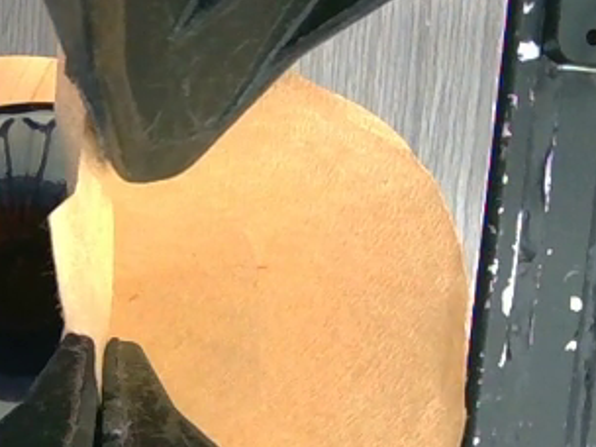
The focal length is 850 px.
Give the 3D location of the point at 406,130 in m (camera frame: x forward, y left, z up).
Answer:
(0.341, -0.039, 0.035)

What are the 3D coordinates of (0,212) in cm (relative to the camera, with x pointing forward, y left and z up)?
(20.6, 7.5, 0.3)

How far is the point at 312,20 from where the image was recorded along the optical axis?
0.110 m

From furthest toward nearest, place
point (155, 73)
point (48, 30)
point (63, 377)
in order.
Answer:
point (48, 30), point (63, 377), point (155, 73)

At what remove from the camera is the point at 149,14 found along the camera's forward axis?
0.266 feet

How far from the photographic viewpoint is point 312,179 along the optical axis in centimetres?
14.0

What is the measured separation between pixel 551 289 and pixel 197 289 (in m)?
0.252

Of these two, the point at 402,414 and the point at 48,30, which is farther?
the point at 48,30

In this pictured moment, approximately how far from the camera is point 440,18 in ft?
1.124

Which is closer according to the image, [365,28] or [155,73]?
[155,73]

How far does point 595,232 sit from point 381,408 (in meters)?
0.236

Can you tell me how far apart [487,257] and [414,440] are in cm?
20.7

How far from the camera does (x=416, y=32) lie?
34.0 cm

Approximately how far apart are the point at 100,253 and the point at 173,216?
13 millimetres

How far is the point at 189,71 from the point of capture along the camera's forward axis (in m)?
0.098

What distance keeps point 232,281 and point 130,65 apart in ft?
0.197

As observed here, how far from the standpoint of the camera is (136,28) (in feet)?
0.266

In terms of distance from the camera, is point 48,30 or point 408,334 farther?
point 48,30

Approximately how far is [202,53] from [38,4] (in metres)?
0.224

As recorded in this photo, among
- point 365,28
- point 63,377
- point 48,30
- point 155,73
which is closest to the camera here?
point 155,73

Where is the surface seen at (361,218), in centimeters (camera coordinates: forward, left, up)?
(14.5, -1.0, 0.1)

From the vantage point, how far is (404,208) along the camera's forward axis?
0.482 ft

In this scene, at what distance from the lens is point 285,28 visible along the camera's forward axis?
10.6cm
